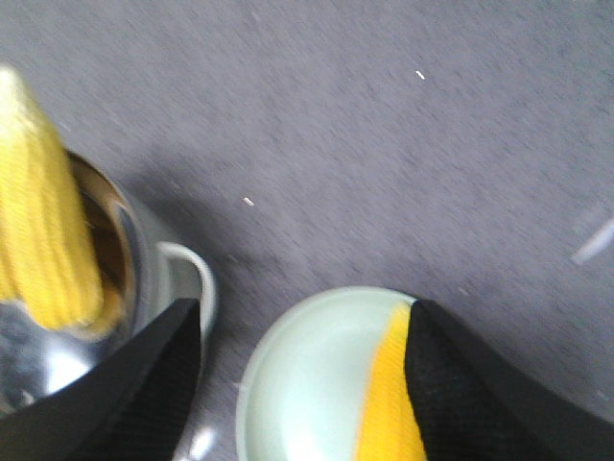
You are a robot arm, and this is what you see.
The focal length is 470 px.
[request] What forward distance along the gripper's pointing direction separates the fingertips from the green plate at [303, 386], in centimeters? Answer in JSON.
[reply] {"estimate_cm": 20.2}
